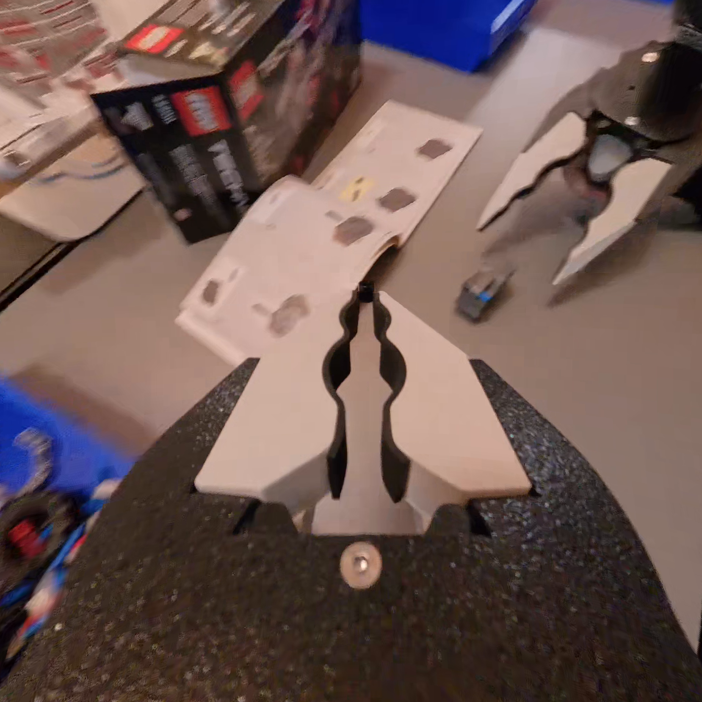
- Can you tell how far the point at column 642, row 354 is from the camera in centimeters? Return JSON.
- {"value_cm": 27.2}
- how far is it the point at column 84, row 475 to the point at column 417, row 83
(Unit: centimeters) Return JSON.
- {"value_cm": 54.9}
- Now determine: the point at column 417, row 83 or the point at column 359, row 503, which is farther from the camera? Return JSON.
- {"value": "point at column 417, row 83"}
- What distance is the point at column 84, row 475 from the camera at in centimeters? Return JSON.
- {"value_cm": 26.5}
